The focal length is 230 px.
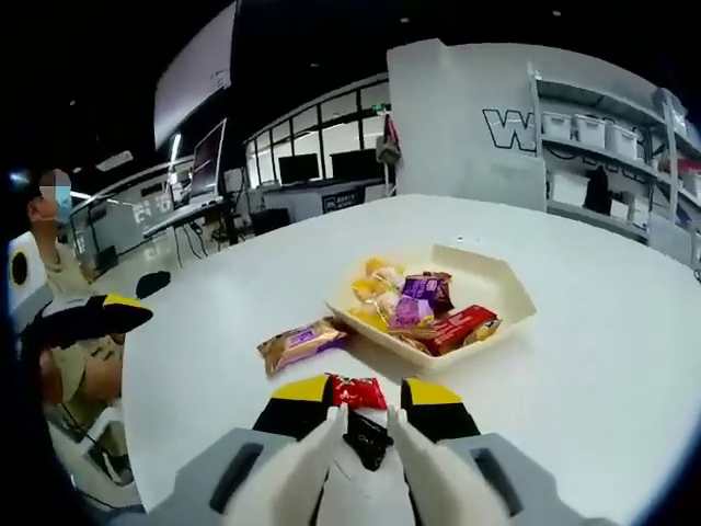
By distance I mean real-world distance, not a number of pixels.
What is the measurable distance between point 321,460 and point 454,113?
2837 mm

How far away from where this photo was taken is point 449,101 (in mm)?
1901

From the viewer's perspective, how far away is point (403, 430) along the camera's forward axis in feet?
0.22

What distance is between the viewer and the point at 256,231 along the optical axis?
97.37 inches

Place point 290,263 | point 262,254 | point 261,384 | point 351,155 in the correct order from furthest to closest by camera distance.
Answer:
point 351,155 > point 262,254 > point 290,263 > point 261,384

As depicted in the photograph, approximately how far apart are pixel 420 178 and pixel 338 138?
205.7 cm

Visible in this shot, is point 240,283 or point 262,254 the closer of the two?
point 240,283

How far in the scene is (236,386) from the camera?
0.16 metres

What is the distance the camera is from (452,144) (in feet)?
6.97

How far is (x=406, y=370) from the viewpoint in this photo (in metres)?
0.17

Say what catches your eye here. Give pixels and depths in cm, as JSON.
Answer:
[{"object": "beige tray", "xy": [515, 302], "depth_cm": 20.4}]

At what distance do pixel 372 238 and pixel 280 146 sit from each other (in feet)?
16.80

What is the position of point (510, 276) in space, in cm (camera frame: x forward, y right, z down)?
(23.3, 17.2, 0.1)

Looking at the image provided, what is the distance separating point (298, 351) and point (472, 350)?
14.0 centimetres

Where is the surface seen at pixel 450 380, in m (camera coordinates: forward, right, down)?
(0.157, 0.067, 0.081)

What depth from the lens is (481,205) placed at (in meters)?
0.81

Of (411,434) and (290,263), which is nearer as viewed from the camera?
(411,434)

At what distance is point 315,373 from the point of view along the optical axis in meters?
0.18
